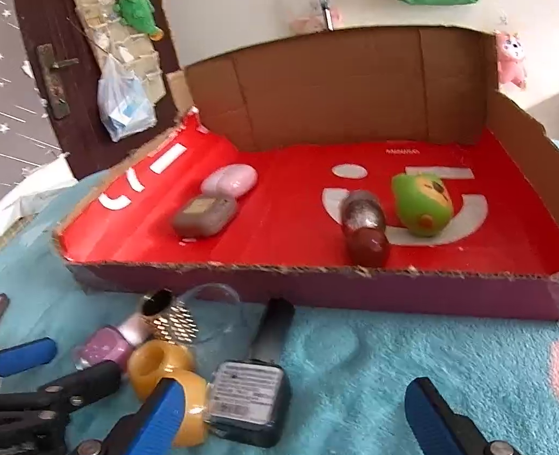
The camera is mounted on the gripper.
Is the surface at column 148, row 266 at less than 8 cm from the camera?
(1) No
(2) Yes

(1) No

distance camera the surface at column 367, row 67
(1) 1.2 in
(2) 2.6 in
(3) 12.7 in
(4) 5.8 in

(3) 12.7 in

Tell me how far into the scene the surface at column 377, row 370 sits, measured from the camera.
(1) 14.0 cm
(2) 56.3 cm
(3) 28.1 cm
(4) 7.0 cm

(1) 14.0 cm

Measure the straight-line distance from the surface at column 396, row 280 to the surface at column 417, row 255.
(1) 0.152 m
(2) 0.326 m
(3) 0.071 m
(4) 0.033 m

(3) 0.071 m

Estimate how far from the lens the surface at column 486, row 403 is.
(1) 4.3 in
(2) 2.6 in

(1) 4.3 in

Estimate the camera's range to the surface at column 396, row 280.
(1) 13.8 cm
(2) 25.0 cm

(1) 13.8 cm

